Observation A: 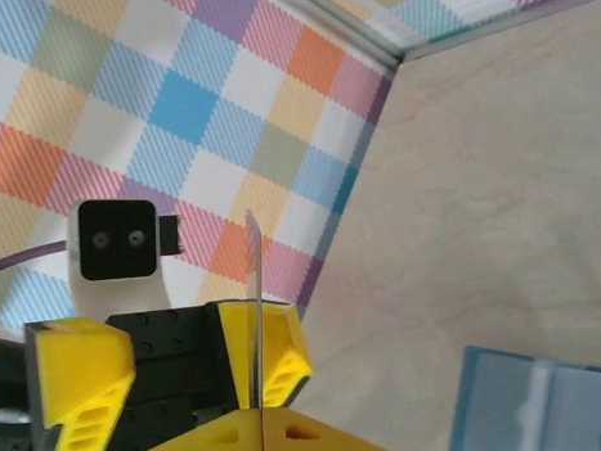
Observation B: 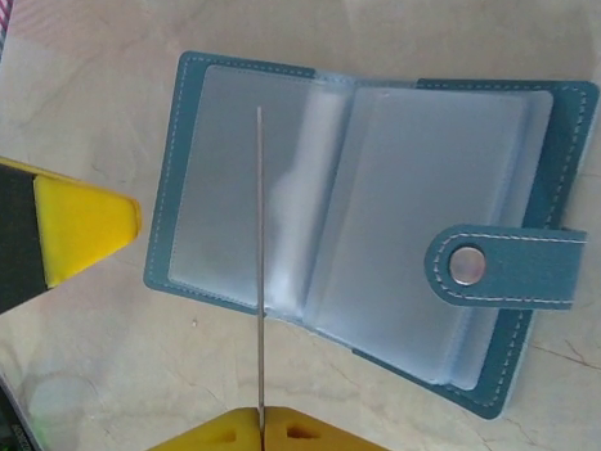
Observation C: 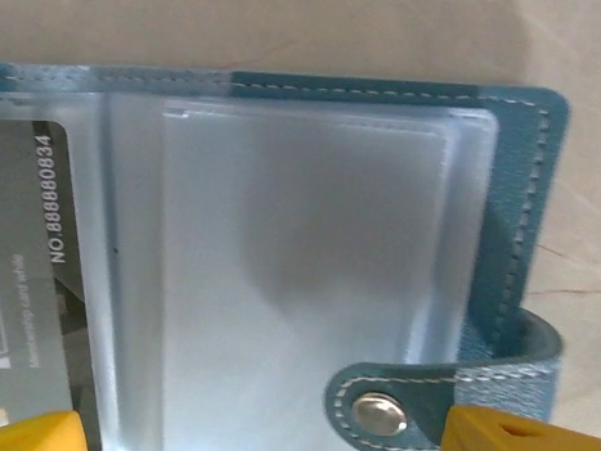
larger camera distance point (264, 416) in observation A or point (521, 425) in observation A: point (521, 425) in observation A
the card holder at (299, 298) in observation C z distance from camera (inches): 4.1
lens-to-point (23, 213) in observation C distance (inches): 3.9
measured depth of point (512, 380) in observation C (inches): 3.4
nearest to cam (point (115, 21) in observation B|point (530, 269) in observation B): point (530, 269) in observation B
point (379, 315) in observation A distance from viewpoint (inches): 26.6
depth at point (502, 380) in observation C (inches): 3.4
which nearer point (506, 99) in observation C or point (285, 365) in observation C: point (506, 99) in observation C
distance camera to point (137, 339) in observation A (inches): 9.5
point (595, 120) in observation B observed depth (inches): 6.1
